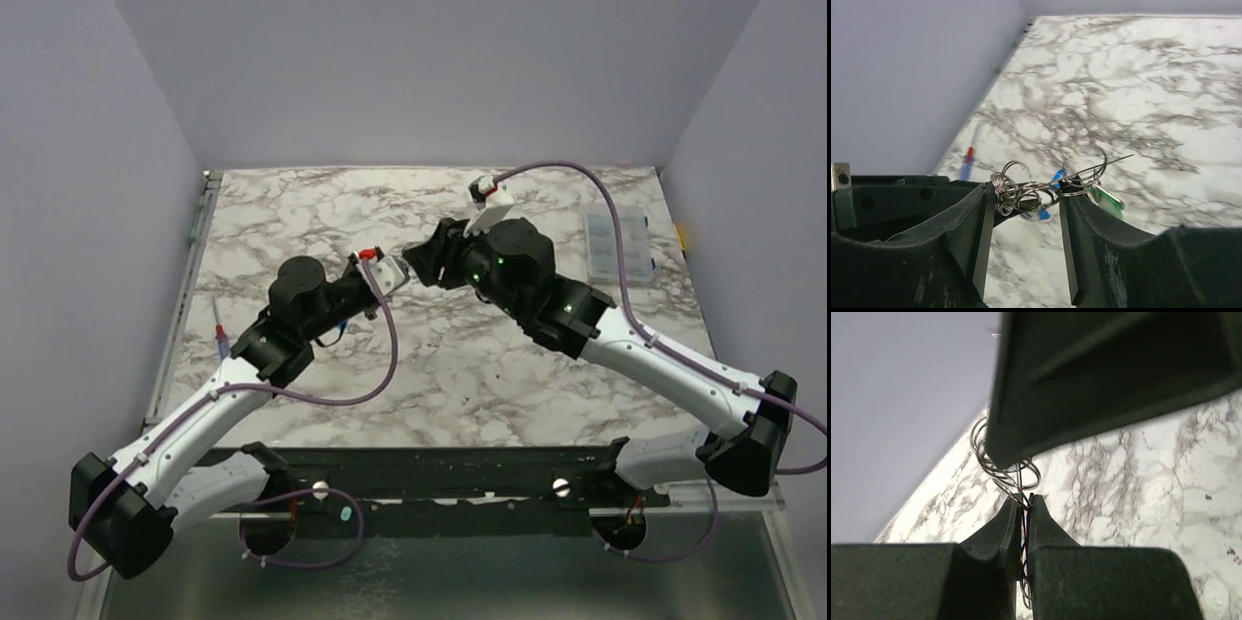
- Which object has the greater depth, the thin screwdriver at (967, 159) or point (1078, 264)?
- the thin screwdriver at (967, 159)
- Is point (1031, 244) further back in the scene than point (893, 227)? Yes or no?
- yes
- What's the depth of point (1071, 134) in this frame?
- 0.536m
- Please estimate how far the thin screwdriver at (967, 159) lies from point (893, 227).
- 0.488m
